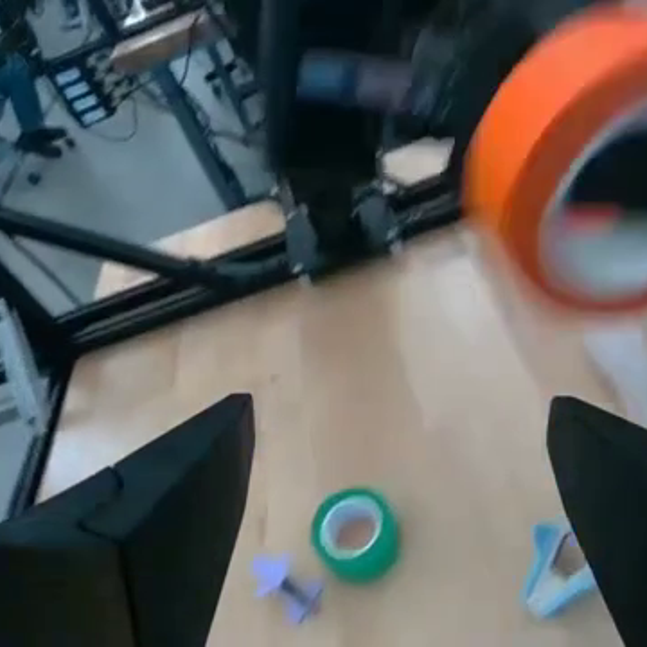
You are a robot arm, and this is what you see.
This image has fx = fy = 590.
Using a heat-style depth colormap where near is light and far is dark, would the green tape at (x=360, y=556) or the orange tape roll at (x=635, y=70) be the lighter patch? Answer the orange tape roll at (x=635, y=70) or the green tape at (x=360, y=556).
the orange tape roll
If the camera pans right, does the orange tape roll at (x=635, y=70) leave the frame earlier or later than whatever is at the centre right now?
later
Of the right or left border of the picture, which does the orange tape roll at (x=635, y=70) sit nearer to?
right
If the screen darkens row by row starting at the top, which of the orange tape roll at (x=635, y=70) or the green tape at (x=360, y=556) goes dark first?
the orange tape roll
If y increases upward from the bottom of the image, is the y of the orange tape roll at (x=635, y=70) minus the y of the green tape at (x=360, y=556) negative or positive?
positive
